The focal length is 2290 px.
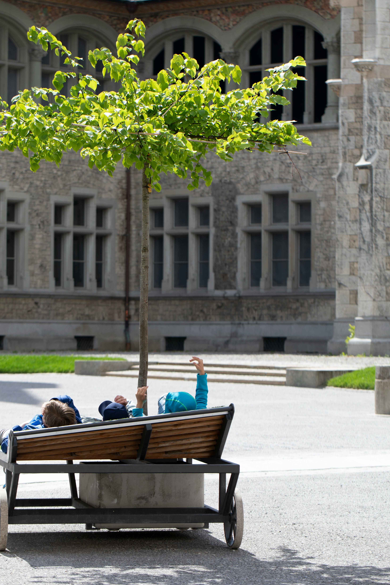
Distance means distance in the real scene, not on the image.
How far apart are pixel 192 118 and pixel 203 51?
41.5m

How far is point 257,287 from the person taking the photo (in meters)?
55.9

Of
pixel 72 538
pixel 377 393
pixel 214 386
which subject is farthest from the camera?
pixel 214 386

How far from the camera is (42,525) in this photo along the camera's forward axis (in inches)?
581

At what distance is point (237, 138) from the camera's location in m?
16.2

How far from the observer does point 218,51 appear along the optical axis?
57088 millimetres

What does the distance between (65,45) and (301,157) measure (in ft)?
21.6

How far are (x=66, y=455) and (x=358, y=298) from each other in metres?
33.4

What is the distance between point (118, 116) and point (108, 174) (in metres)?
3.28

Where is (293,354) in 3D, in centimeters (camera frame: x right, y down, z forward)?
(221, 139, 5129)

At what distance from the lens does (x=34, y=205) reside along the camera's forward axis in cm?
5571

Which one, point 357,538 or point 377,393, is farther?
point 377,393

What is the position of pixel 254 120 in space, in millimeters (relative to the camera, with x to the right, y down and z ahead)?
(460, -1331, 17742)

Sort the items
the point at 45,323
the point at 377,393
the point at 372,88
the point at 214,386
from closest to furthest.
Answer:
the point at 377,393, the point at 214,386, the point at 372,88, the point at 45,323

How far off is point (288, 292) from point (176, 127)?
124ft

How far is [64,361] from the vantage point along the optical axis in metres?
42.9

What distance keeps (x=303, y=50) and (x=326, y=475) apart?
1475 inches

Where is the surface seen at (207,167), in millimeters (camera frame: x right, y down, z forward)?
(310, -3108, 56858)

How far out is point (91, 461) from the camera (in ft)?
55.4

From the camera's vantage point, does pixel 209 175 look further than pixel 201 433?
Yes

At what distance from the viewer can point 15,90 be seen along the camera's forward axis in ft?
185

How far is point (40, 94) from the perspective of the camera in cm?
1749

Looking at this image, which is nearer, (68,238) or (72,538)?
(72,538)
